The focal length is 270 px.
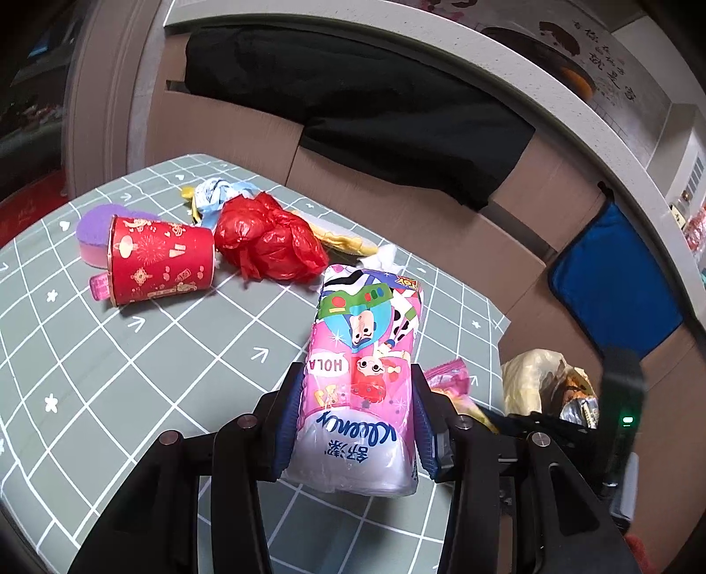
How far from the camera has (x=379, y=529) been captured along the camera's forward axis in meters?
0.13

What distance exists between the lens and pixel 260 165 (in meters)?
0.42

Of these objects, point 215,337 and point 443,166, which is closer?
point 215,337

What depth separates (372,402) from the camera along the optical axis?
91 millimetres

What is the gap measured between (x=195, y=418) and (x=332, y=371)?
0.11 metres

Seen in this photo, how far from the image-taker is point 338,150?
355 millimetres

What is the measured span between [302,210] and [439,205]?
19.5 centimetres

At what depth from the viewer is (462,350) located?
0.946 feet

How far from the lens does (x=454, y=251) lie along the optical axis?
0.39 m

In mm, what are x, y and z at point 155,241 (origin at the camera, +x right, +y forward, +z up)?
(-134, 145, 38)

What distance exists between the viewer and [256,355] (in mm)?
188

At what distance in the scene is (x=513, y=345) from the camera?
43.0 centimetres

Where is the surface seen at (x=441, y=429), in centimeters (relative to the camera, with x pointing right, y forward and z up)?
(2.6, 7.1, -3.9)

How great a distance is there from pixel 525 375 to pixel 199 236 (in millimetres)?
356

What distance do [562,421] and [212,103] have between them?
2.275 feet

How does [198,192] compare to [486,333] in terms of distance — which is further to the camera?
[486,333]

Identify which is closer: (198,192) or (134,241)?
(134,241)

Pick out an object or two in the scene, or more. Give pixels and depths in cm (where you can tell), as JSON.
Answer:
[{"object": "purple-topped block", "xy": [95, 225]}, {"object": "red paper cup", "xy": [159, 260], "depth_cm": 14.7}, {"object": "green checked table", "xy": [88, 375]}, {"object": "pink cartoon-printed tissue pack", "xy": [366, 336], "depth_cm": 10.8}, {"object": "crumpled red plastic bag", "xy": [269, 238], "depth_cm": 20.6}]
